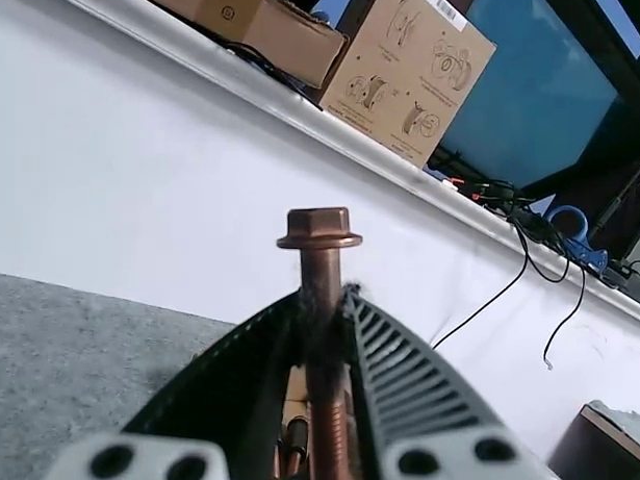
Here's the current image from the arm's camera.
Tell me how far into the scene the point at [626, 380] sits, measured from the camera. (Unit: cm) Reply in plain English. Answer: The photo places the point at [626, 380] at a depth of 107.4 centimetres.
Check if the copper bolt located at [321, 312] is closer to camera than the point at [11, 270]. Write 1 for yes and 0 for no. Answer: 1
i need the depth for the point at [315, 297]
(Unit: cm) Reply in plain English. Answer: The range from the camera to the point at [315, 297] is 12.7 centimetres.
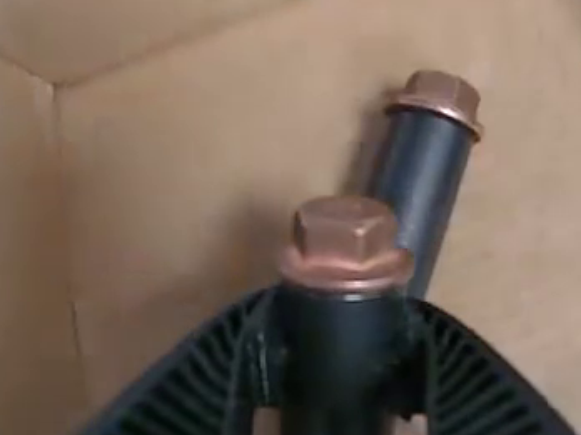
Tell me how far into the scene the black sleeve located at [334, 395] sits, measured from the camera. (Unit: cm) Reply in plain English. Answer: The photo places the black sleeve located at [334, 395] at a depth of 11.4 centimetres.
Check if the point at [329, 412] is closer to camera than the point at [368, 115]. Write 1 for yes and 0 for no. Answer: 1
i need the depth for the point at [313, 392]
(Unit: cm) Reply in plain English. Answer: The range from the camera to the point at [313, 392] is 11.5 centimetres.
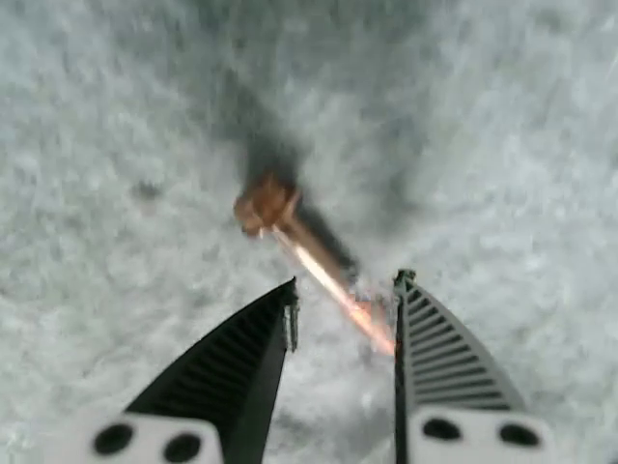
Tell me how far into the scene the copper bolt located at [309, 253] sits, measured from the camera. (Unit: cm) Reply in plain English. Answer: The photo places the copper bolt located at [309, 253] at a depth of 13.5 centimetres.
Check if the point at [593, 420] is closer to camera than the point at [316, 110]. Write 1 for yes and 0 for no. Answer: 0
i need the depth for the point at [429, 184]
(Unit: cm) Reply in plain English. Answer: The range from the camera to the point at [429, 184] is 12.9 centimetres.
